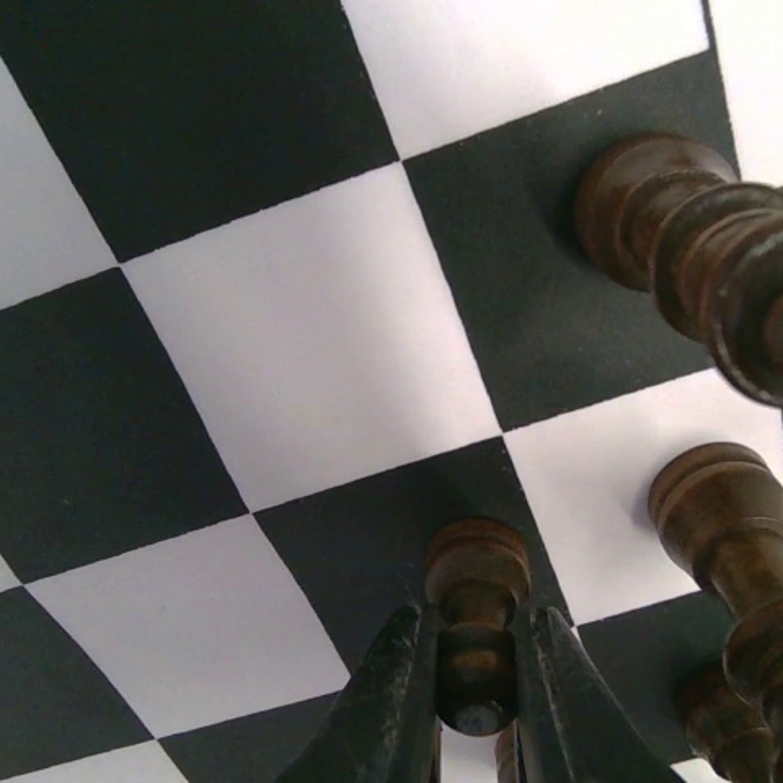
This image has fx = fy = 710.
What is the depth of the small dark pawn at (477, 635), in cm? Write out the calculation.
Real size ≈ 2.8 cm
Opposite edges: (477, 519), (477, 734)
Apparent size = 734 - 519 = 215 px
Distance = focal length × real size / apparent size = 710 × 2.8 / 215 = 9.2 cm
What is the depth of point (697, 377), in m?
0.09
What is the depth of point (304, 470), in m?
0.10
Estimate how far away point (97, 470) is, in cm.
9.7
